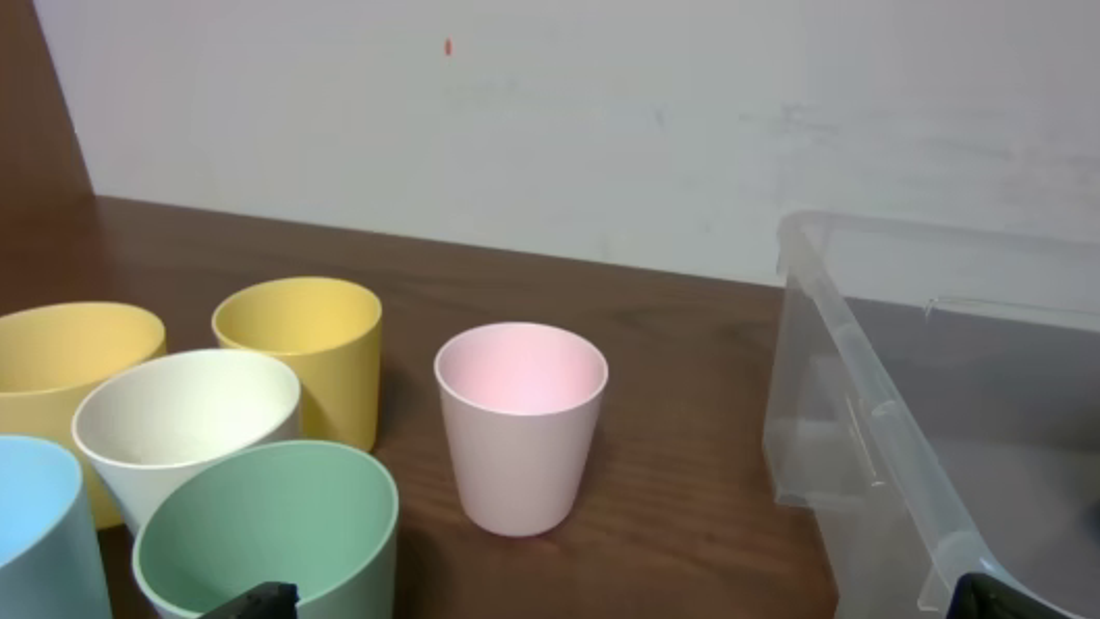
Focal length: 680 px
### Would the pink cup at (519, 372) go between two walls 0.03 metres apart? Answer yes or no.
no

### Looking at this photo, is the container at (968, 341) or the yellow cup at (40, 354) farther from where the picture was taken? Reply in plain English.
the container

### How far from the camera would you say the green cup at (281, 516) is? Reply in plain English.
Looks like 0.254 metres.

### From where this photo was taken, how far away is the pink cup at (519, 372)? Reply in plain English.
Somewhere near 0.342 metres.

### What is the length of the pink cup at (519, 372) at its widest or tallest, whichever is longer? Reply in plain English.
About 0.103 metres.

